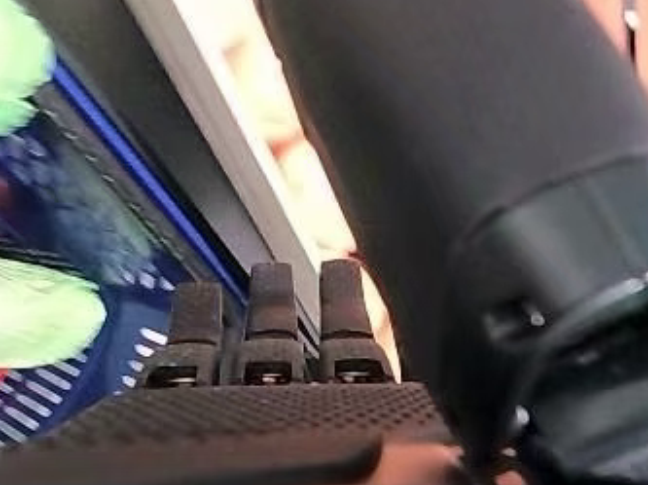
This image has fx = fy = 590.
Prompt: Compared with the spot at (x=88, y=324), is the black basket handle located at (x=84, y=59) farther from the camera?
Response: No.

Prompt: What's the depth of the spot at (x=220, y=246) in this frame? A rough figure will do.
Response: 0.48 meters.

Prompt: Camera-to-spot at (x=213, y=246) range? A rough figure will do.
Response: 0.47 meters.

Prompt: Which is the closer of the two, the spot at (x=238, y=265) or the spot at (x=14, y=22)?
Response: The spot at (x=14, y=22).

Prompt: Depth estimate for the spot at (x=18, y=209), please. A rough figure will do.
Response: 0.51 meters.

